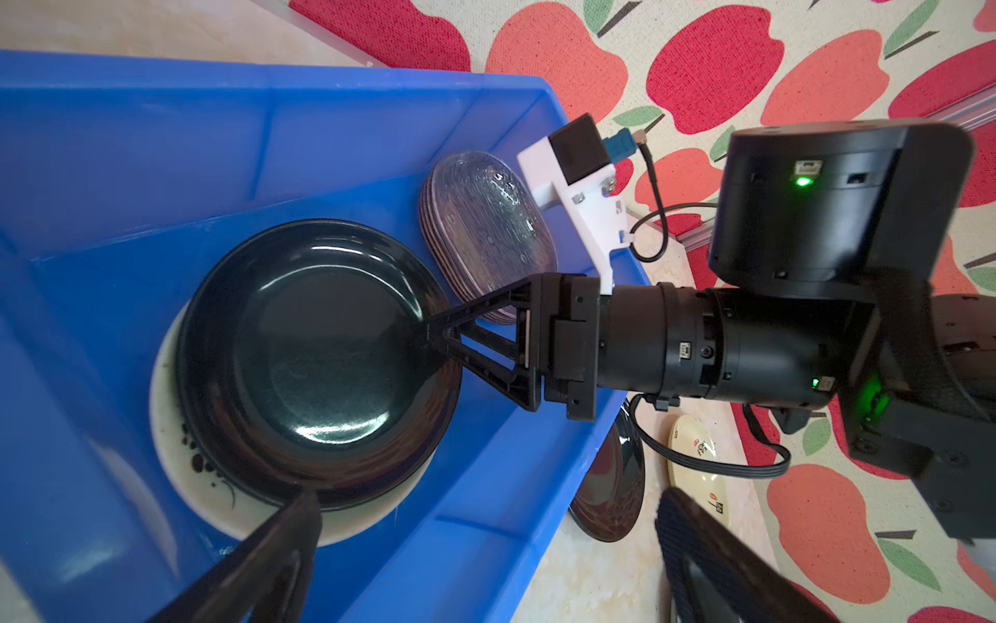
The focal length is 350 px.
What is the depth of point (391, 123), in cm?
21.8
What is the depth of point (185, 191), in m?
0.169
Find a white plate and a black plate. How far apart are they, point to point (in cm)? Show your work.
White plate: pixel (216, 496), depth ≈ 15.3 cm
Black plate: pixel (318, 356), depth ≈ 19.5 cm
Difference across the image ≈ 5.7 cm
Depth difference = 19.5 - 15.3 = 4.2 cm
Distance = √(difference across the image² + depth difference²) = √(5.7² + 4.2²) = 7.1 cm
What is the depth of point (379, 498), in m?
0.200
